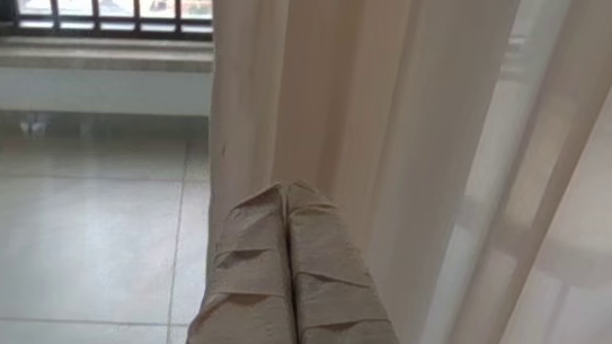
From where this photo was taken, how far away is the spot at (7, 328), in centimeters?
152.0
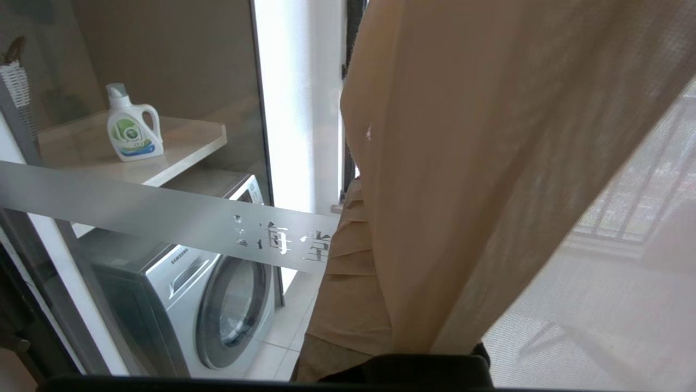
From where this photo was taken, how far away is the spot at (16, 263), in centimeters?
50.9
